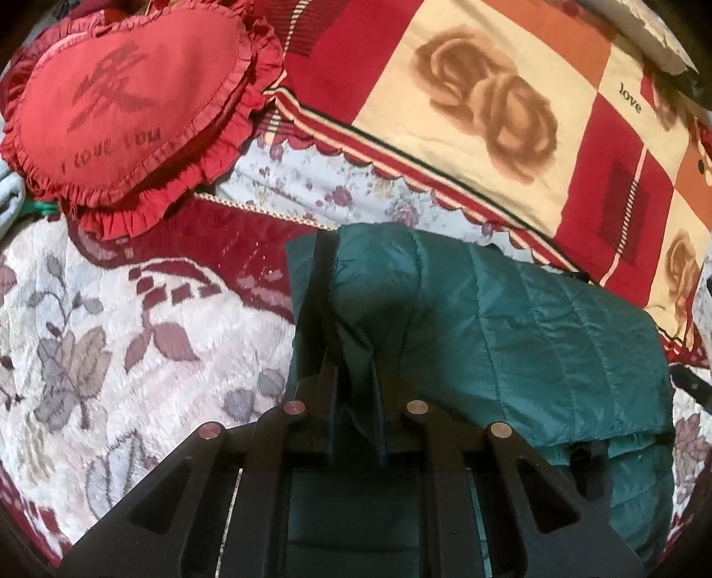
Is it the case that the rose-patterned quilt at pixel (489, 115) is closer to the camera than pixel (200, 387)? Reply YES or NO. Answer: NO
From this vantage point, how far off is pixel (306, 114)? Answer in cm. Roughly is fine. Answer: around 26 cm
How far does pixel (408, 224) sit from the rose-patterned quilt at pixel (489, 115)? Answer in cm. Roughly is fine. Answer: around 17 cm
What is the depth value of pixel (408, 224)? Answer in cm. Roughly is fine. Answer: around 30 cm
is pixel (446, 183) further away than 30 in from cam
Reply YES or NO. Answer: NO
